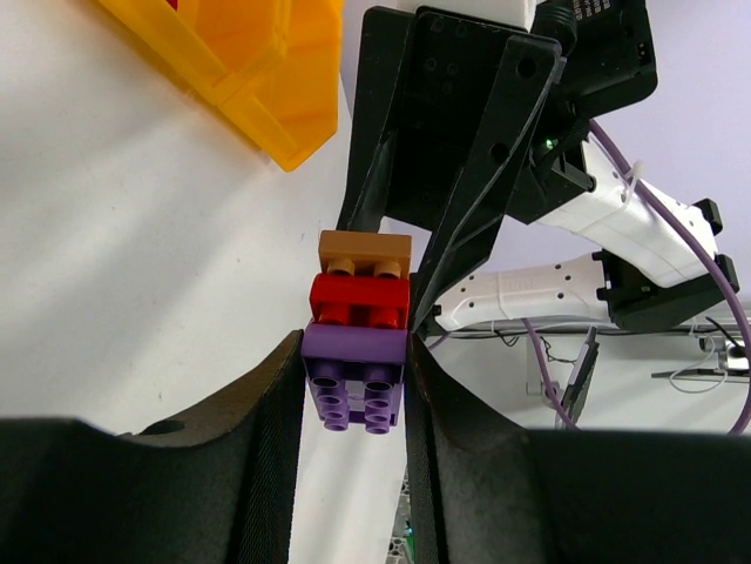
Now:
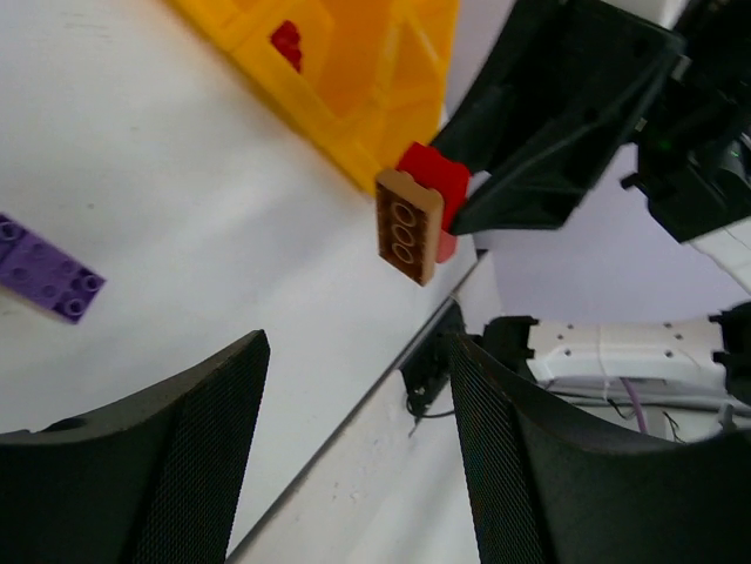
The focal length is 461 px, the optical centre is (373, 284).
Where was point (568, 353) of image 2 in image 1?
[472, 304]
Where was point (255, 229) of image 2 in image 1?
[142, 214]
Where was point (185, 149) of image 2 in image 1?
[35, 121]
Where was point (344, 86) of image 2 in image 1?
[233, 27]
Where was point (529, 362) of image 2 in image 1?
[438, 318]
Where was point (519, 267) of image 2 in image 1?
hidden
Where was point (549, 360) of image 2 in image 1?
[455, 313]
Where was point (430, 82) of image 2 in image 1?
[325, 20]
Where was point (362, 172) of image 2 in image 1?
[258, 130]
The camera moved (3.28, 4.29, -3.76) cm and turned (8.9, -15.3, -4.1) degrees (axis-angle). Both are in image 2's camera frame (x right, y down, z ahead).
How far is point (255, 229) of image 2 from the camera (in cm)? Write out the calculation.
Match in image 1: (142, 214)
Lens distortion: small
With the camera's turn undone = (142, 214) rotated by (-8.9, 15.3, 4.1) degrees = (285, 279)
Shift in y = 279 − 229 = 50 px
Pixels from centre = 279 − 284 = -5 px
Depth = (focal length × move down − pixels from centre × move ahead) / shift = (461 × 4.29 − (-5) × (-3.76)) / 50 = (1977.69 − 18.8) / 50 = 1958.89 / 50 = 39.2 cm
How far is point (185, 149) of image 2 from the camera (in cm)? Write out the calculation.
Match in image 1: (35, 121)
Lens distortion: small
With the camera's turn undone = (35, 121) rotated by (-8.9, 15.3, 4.1) degrees = (213, 198)
Shift in y = 198 − 149 = 49 px
Pixels from centre = 198 − 284 = -86 px
Depth = (focal length × move down − pixels from centre × move ahead) / shift = (461 × 4.29 − (-86) × (-3.76)) / 49 = (1977.69 − 323.36) / 49 = 1654.33 / 49 = 33.8 cm
